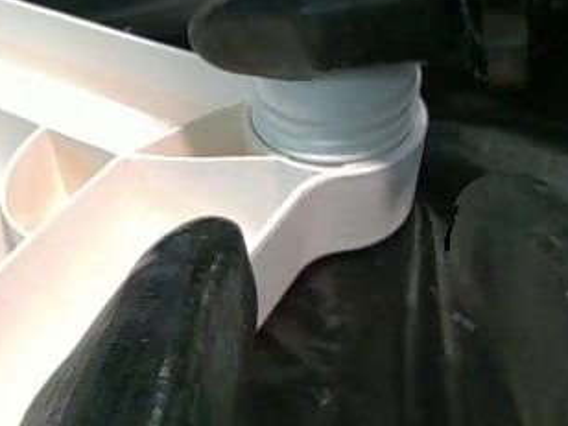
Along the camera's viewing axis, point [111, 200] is 19.7 cm out.
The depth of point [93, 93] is 23.0 cm.
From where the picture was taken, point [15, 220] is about 19.4 cm away.
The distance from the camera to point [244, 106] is 20.2 cm.
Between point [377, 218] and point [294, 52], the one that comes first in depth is point [294, 52].
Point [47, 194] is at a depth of 20.0 cm.
